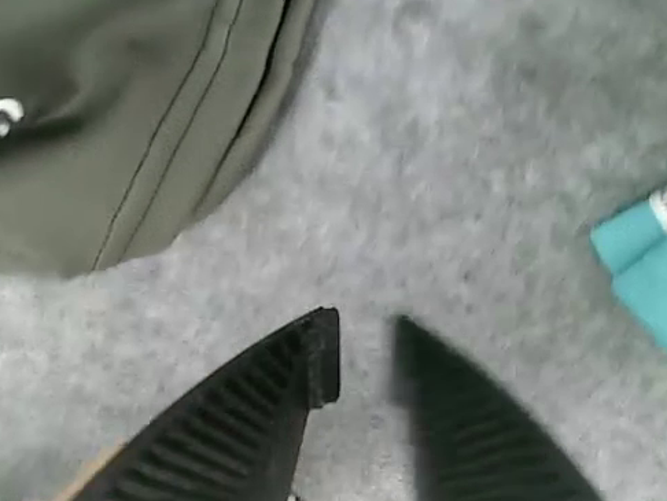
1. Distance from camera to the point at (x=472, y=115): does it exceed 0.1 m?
yes
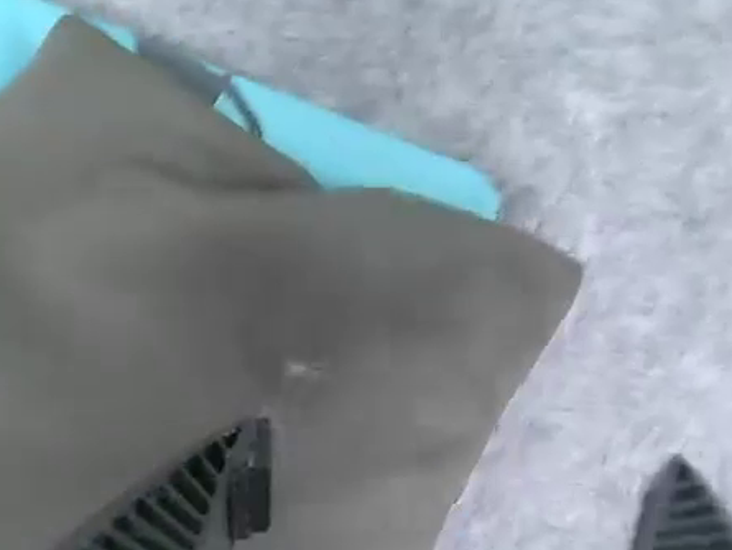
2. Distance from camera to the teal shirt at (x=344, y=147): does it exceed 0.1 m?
yes
